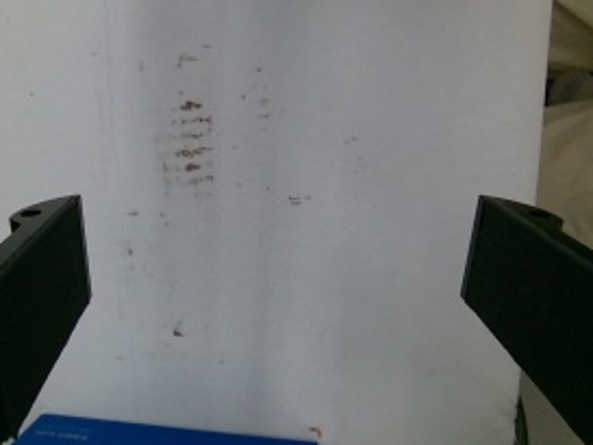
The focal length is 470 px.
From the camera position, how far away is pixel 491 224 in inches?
4.05

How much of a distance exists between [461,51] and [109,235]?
288 mm

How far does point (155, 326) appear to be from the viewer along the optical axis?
37.6cm

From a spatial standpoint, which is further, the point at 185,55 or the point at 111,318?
the point at 111,318

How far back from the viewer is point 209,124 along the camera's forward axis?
1.119 ft

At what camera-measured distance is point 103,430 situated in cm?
38.3

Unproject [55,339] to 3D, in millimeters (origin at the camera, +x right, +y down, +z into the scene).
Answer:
(-46, 22, 84)

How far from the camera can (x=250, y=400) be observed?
38.4 centimetres

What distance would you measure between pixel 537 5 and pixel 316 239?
8.21 inches

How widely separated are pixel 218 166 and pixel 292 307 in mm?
121

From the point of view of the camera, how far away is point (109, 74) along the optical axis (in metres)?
0.34

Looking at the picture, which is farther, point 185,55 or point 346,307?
point 346,307

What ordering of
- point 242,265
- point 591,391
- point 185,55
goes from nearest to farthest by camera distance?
point 591,391, point 185,55, point 242,265

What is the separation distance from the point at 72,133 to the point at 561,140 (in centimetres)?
42.7

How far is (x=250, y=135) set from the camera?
34.1 centimetres

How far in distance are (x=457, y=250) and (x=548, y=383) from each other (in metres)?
0.27

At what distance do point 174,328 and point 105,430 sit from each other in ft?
0.36

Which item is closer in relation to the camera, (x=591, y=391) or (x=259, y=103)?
(x=591, y=391)

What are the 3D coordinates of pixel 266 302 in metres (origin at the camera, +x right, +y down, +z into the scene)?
(-0.025, 0.062, 0.366)

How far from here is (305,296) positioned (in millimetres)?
363

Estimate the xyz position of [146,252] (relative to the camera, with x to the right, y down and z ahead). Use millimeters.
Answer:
(-119, 24, 363)

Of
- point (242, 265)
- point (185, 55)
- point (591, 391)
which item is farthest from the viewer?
point (242, 265)

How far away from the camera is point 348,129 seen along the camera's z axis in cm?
33.7
